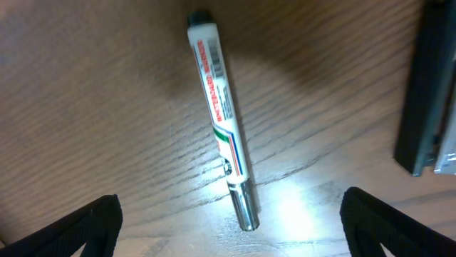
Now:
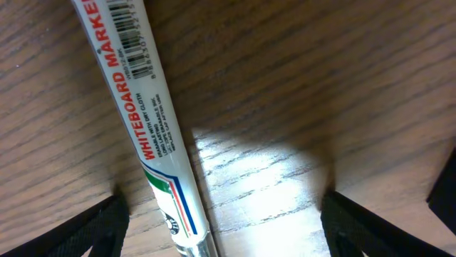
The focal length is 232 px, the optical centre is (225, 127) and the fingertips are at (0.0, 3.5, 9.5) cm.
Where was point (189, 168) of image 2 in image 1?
[239, 131]
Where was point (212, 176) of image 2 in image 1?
[252, 141]
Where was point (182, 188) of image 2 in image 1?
[235, 141]
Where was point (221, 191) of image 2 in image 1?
[257, 153]
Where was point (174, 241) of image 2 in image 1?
[228, 181]
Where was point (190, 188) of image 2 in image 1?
[239, 144]
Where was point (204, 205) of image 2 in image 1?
[246, 160]
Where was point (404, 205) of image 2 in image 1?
[379, 161]
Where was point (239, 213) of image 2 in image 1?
[268, 169]
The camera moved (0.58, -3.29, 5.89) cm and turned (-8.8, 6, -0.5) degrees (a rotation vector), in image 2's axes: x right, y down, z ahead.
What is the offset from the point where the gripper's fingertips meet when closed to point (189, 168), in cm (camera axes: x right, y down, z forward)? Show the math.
Match in image 1: (239, 131)
Lens distortion: small
Corrected for the turn = (239, 131) rotated by (8.8, -6, 0.5) degrees = (215, 95)
Parallax in y = 95 - 168 = -73 px
Pixels from centre = 95 - 127 = -32 px
Depth = (focal length * move down - pixels from centre * move ahead) / parallax = (232 * (-3.29) - (-32) * 5.89) / (-73) = (-763.28 - (-188.48)) / (-73) = -574.8 / (-73) = 7.9 cm
Right of the camera = (x - centre x) * depth / focal length = (189 - 225) * 7.9 / 232 = -1.2 cm
Down from the camera = (y - centre y) * depth / focal length = (168 - 127) * 7.9 / 232 = 1.4 cm
Offset = (right, down, depth) - fingertips = (-1.2, 1.4, 7.9) - (0.0, 3.5, 9.5) = (-1.2, -2.1, -1.6) cm
Between the fingers? no
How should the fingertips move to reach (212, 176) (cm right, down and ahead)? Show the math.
Match in image 1: (252, 141)
Lens distortion: small
Corrected for the turn = (252, 141) rotated by (8.8, -6, 0.5) degrees = (228, 105)
Parallax in y = 105 - 176 = -71 px
Pixels from centre = 105 - 127 = -22 px
Depth = (focal length * move down - pixels from centre * move ahead) / parallax = (232 * (-3.29) - (-22) * 5.89) / (-71) = (-763.28 - (-129.58)) / (-71) = -633.7 / (-71) = 8.9 cm
Right of the camera = (x - centre x) * depth / focal length = (212 - 225) * 8.9 / 232 = -0.5 cm
Down from the camera = (y - centre y) * depth / focal length = (176 - 127) * 8.9 / 232 = 1.9 cm
Offset = (right, down, depth) - fingertips = (-0.5, 1.9, 8.9) - (0.0, 3.5, 9.5) = (-0.5, -1.6, -0.6) cm
Between the fingers? maybe
